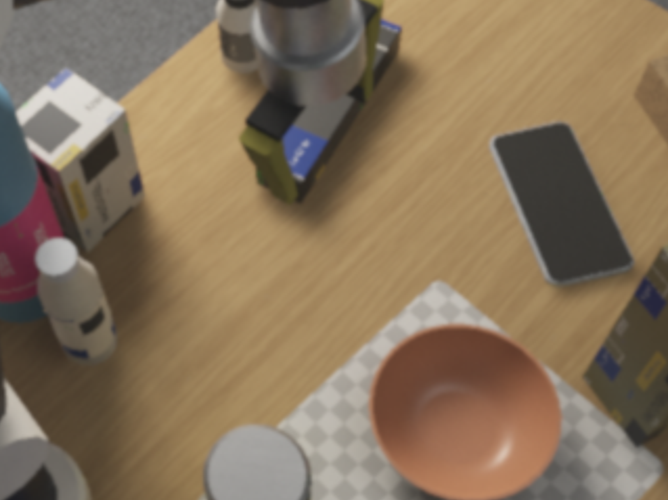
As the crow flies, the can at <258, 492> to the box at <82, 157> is 29.9cm.
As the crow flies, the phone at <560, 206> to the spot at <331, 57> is 43.5cm.
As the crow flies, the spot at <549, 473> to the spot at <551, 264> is 17.8cm.
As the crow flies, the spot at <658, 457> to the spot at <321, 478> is 25.7cm.
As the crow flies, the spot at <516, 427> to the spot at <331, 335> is 16.2cm.
